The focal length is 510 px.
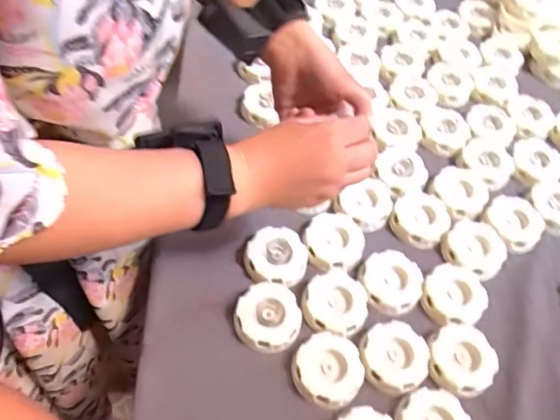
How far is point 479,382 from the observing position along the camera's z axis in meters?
0.478

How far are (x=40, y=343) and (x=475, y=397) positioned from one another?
0.410 meters

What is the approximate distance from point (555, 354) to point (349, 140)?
30.8 centimetres

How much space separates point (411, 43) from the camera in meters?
0.744

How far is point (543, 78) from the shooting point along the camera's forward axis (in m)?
0.751

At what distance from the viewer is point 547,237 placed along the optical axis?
0.593 m

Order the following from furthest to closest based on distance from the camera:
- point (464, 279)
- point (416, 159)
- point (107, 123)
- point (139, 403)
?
point (416, 159) → point (464, 279) → point (139, 403) → point (107, 123)

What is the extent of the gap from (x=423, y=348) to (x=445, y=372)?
27 mm

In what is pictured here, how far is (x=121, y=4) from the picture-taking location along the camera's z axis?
0.253 m

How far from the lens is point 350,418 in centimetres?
43.8

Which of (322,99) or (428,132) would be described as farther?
(428,132)

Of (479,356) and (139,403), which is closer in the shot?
(139,403)

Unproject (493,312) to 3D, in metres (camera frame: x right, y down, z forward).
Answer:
(0.214, 0.103, 0.521)

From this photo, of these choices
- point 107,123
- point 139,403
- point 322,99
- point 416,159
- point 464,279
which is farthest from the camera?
point 416,159

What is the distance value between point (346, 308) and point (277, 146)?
0.653ft

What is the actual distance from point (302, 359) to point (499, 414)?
0.611ft

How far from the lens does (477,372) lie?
0.480 meters

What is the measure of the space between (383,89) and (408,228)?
0.221m

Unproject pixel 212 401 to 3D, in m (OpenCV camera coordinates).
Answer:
(-0.059, 0.167, 0.442)

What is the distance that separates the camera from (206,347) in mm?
476

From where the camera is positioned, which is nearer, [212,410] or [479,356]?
[212,410]

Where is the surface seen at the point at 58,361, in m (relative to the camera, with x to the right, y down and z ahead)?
(-0.230, 0.157, 0.522)

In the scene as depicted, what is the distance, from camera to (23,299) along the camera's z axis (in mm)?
424
